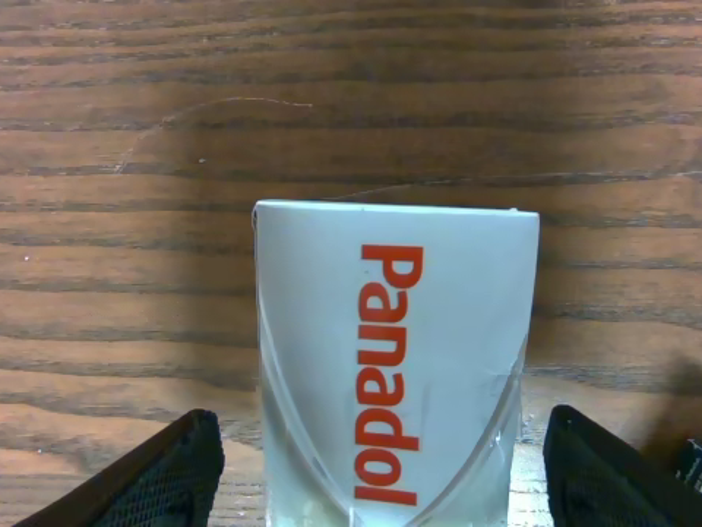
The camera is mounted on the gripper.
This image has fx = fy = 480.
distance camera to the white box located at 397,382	8.3 cm.
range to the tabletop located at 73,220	12.2 cm.
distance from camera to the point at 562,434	8.4 cm.
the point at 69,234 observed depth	12.3 cm.
